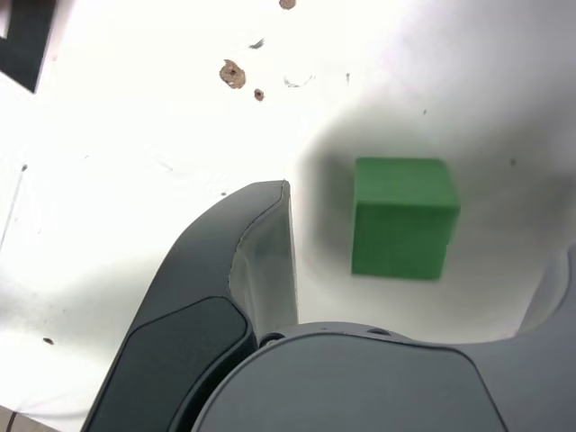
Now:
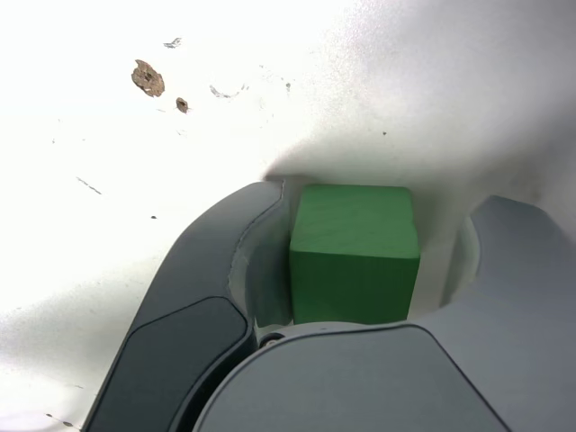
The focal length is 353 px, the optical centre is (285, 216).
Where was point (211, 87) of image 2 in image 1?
[285, 79]
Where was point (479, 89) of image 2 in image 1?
[501, 72]
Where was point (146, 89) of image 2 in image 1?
[230, 83]
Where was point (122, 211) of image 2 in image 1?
[195, 190]
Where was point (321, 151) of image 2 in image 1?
[372, 129]
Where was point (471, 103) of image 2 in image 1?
[495, 84]
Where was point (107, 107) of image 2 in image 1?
[194, 98]
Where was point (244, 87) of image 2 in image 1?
[311, 77]
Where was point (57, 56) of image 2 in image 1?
[159, 58]
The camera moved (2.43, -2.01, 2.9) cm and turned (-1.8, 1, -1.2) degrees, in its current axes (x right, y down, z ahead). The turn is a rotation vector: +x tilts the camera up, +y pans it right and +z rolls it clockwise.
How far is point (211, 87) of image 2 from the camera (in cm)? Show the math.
Match in image 1: (285, 79)
Lens distortion: small
Corrected for the turn = (285, 79) rotated by (1.8, -1, 1.2) degrees = (282, 66)
Disparity in x = 282 - 211 = 71 px
Pixels from centre = 282 - 285 = -3 px
Depth = (focal length * move right - pixels from centre * move ahead) / disparity = (353 * 2.43 - (-3) * 2.9) / 71 = (857.79 - (-8.7)) / 71 = 866.49 / 71 = 12.2 cm
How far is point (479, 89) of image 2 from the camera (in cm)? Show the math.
Match in image 1: (501, 72)
Lens distortion: small
Corrected for the turn = (501, 72) rotated by (1.8, -1, 1.2) degrees = (498, 65)
Disparity in y = 65 - 89 = -24 px
Pixels from centre = 65 - 216 = -151 px
Depth = (focal length * move down - pixels from centre * move ahead) / disparity = (353 * (-2.01) - (-151) * 2.9) / (-24) = (-709.53 - (-437.9)) / (-24) = -271.63 / (-24) = 11.3 cm
